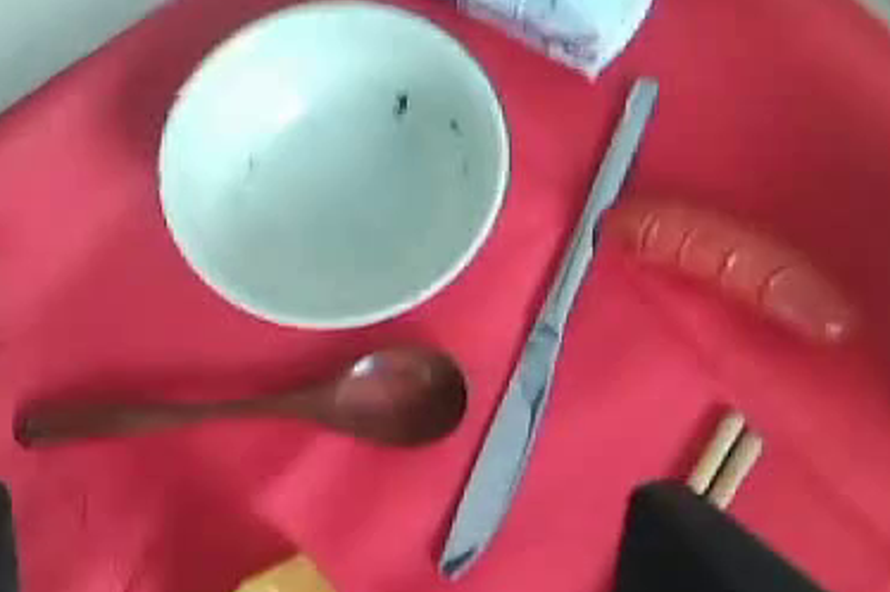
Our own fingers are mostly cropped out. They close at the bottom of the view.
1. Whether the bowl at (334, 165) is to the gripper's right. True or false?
true
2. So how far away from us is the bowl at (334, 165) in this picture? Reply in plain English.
Around 48.0 centimeters.
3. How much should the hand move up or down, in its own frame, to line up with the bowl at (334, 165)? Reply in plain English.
Shift 6.5 centimeters down.
